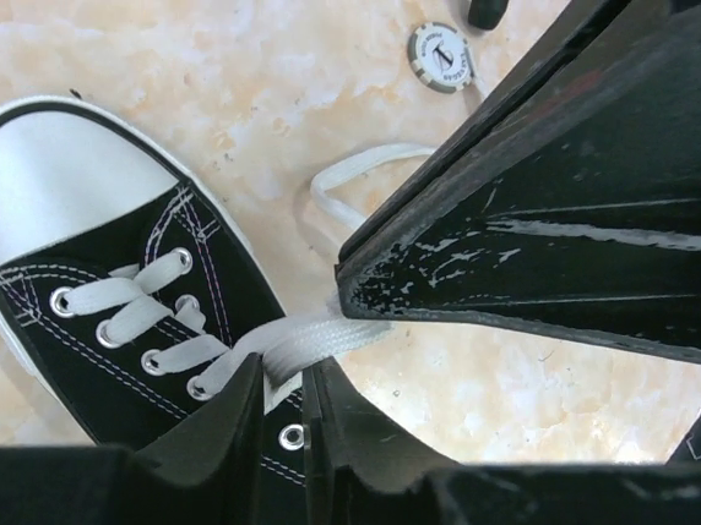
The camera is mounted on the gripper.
Operator: Give me the side offset to the sneaker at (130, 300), measured from the fingertips. Answer in metres.
Robot: left by 0.050 m
Operator: Horizontally speaking, is the round grey-and-white token right of the tool tip?
Robot: yes
Operator: fingertips to the round grey-and-white token, forward component along the gripper's pointing direction only? Answer in metres.
Robot: about 0.202 m
